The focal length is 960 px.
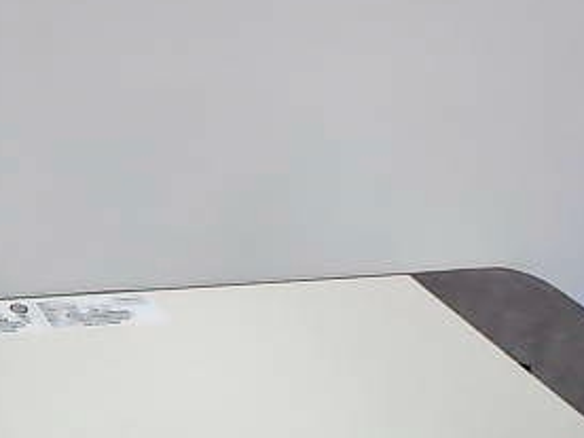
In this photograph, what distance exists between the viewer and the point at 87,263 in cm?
85.6

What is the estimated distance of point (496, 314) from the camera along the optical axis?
108.7 centimetres

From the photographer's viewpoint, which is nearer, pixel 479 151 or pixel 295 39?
pixel 295 39

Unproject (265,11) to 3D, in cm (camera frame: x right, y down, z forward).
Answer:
(-2.3, -17.3, 83.6)

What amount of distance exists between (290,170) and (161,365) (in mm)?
537

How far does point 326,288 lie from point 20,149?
349 millimetres

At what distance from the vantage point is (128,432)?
1.202 feet

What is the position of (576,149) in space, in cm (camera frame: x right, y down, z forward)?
(32.4, -7.7, 115.8)

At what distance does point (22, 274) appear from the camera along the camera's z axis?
2.703 ft

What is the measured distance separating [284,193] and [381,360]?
0.486 metres

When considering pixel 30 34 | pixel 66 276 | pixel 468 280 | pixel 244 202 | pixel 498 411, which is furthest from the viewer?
pixel 468 280

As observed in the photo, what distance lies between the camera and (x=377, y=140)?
0.981 metres

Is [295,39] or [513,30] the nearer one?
[295,39]

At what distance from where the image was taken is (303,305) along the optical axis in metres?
0.505

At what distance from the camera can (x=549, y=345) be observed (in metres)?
1.048

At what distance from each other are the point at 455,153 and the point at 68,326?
2.272 ft

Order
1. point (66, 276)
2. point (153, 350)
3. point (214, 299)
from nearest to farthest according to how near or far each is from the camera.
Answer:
1. point (153, 350)
2. point (214, 299)
3. point (66, 276)

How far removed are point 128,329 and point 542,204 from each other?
82.9 cm

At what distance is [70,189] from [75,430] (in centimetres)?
47.7

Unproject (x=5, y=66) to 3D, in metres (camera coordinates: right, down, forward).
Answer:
(-0.217, -0.116, 0.731)

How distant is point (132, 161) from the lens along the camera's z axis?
833 mm

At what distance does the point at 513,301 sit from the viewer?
1.131m

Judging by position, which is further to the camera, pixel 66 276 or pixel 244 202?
pixel 244 202
